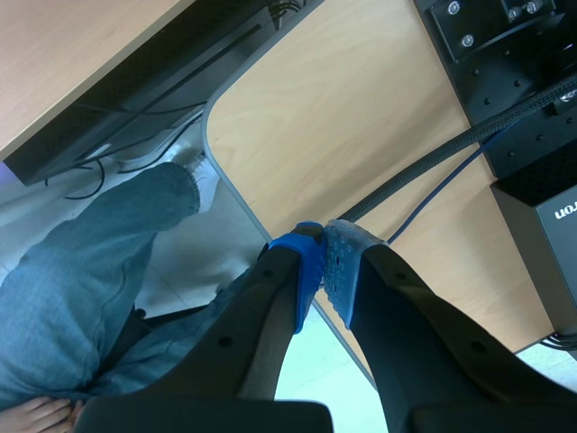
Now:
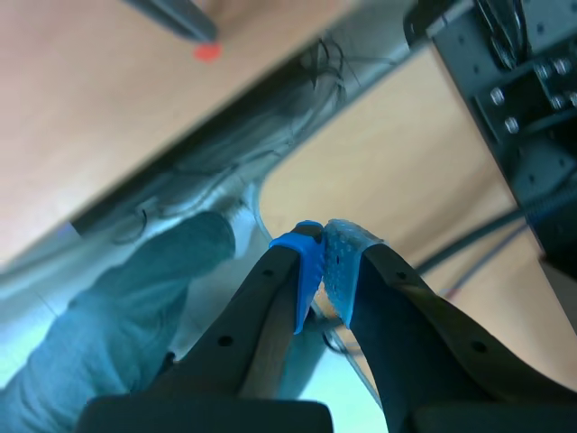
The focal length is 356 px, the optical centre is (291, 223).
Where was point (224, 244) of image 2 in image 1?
[187, 196]
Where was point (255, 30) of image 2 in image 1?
out of view
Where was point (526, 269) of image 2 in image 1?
[478, 194]
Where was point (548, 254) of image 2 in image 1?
[500, 179]
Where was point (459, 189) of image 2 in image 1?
[415, 114]
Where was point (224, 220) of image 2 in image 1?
[186, 172]
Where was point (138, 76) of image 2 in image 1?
out of view
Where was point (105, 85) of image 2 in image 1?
out of view
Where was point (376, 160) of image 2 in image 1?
[329, 82]
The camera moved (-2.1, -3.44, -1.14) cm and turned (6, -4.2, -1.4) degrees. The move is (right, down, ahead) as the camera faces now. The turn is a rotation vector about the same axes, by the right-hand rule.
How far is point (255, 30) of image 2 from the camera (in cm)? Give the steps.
Match in image 1: out of view, so can't triangulate
Estimated depth ≈ 35.7 cm
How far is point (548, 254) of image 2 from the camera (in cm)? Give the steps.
Match in image 1: (500, 179)
Lens distortion: small
With the camera's turn undone = (500, 179) rotated by (-6, 4.2, 1.4) degrees = (536, 221)
Parallax in y = 221 - 254 = -33 px
Pixels from centre = 221 - 223 = -2 px
Depth = (focal length × move down - pixels from centre × move ahead) / parallax = (356 × (-3.44) - (-2) × (-1.14)) / (-33) = (-1224.64 - 2.28) / (-33) = -1226.92 / (-33) = 37.2 cm
